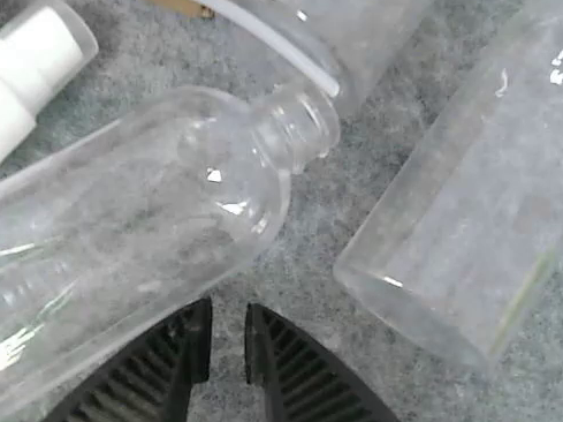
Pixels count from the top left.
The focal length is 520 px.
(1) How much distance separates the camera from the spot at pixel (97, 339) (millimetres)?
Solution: 130 millimetres from the camera.
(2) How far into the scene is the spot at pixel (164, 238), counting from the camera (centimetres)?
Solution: 13.6 centimetres from the camera.
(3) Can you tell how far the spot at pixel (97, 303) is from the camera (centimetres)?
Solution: 13.1 centimetres or so.
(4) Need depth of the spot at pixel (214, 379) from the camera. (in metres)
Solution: I'd estimate 0.135 metres.
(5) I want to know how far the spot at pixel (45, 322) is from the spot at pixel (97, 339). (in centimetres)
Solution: That's roughly 1.4 centimetres.
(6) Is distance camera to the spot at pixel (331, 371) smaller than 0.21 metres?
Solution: yes
